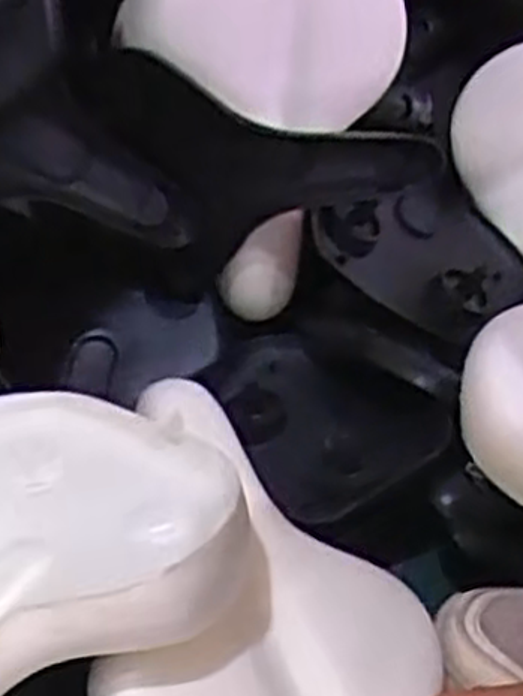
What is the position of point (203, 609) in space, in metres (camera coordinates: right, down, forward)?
(-0.028, 0.124, 0.500)

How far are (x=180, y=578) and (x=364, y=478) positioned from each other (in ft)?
0.619

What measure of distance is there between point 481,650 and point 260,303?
0.903 ft

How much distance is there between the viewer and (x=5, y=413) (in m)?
0.601

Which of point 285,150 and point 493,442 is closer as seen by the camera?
point 493,442

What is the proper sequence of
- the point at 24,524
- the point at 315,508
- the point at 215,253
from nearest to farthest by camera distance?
the point at 24,524, the point at 315,508, the point at 215,253

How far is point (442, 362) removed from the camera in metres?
0.674

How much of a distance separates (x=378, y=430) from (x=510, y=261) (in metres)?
0.163

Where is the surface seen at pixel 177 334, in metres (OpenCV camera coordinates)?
(-0.058, -0.009, 0.739)

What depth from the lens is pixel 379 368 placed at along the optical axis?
68.8 centimetres

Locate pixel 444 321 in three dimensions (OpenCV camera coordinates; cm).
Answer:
(12.2, -1.8, 72.2)

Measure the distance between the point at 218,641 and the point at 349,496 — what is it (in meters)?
0.139

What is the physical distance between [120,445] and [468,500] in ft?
0.668

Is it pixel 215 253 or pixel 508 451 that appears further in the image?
pixel 215 253

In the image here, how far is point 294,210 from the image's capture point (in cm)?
69.4

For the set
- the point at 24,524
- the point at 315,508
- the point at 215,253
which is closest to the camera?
the point at 24,524

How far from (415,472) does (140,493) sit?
6.57 inches

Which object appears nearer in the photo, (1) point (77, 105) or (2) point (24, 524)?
(2) point (24, 524)

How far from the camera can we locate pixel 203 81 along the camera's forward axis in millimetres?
656

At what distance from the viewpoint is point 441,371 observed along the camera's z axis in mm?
669

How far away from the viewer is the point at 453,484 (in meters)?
0.621

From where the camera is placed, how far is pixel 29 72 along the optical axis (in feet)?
2.081

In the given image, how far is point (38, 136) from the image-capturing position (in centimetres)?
66.6
